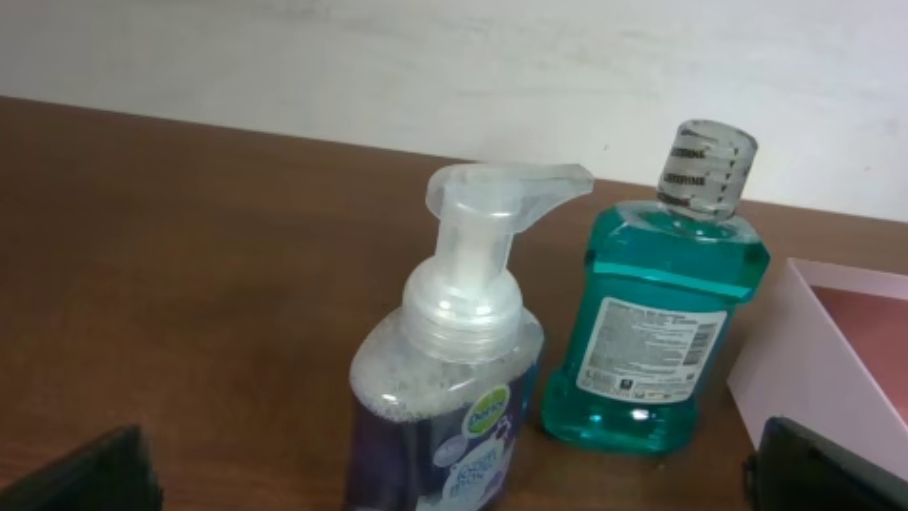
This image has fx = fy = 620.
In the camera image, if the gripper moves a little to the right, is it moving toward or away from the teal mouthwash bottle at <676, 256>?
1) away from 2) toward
2

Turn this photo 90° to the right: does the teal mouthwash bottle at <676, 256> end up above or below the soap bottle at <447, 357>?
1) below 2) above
1

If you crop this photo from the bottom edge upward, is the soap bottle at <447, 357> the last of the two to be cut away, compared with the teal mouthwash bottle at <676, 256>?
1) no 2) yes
1

